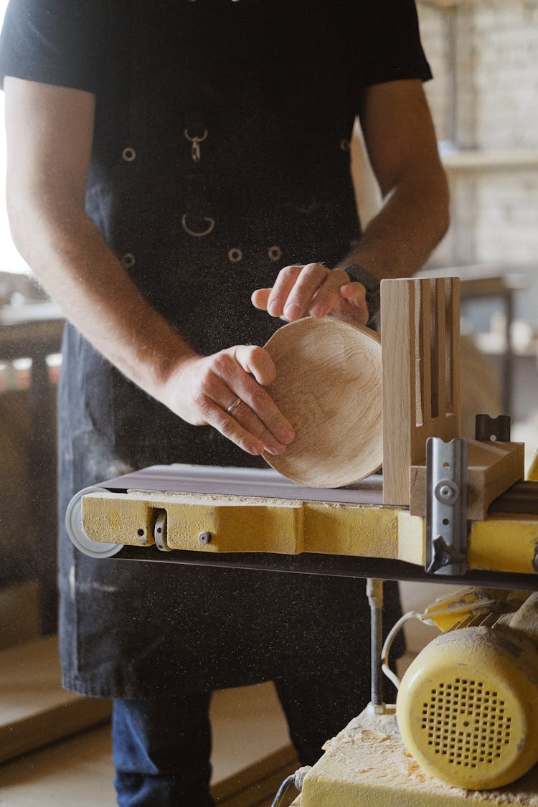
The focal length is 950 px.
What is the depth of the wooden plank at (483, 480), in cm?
93.5
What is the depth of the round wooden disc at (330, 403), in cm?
111.0
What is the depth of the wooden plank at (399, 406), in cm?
95.9
